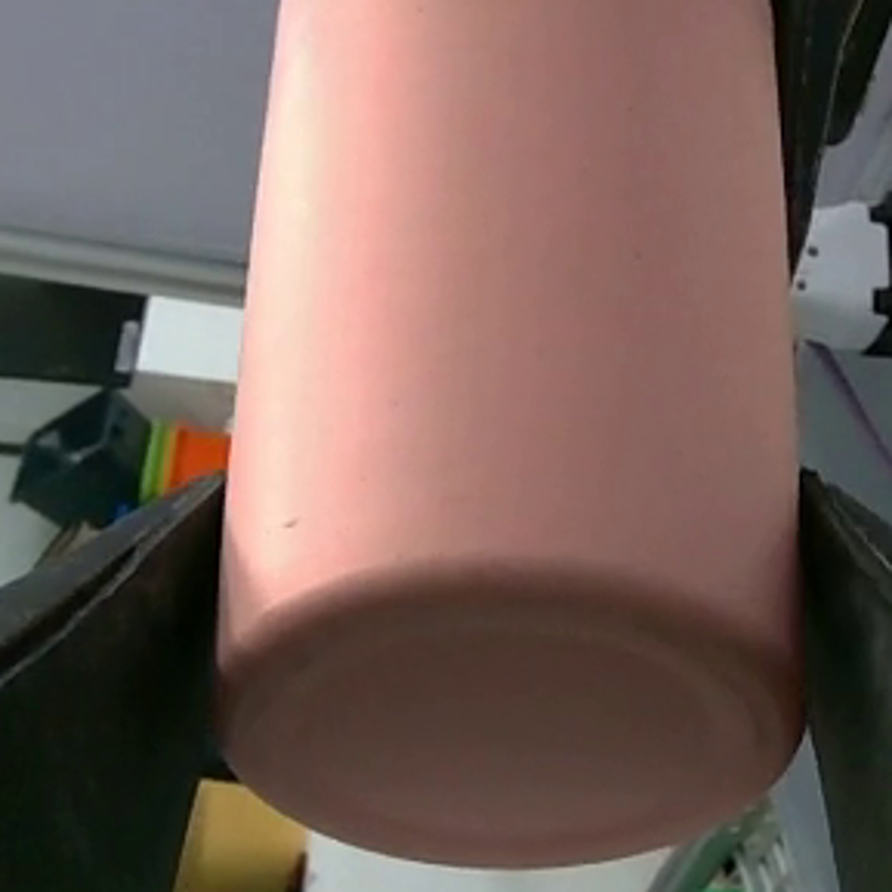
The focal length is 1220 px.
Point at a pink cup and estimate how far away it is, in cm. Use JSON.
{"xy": [510, 625], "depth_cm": 10.8}
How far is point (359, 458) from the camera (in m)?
0.113
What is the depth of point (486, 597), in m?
0.106
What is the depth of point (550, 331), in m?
0.118
